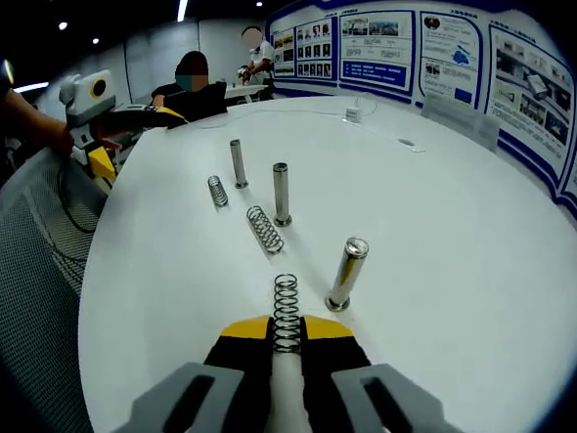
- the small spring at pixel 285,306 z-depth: 13 centimeters
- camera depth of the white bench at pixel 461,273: 13 centimeters
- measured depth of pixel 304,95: 331 centimeters
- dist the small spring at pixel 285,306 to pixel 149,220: 19 centimeters
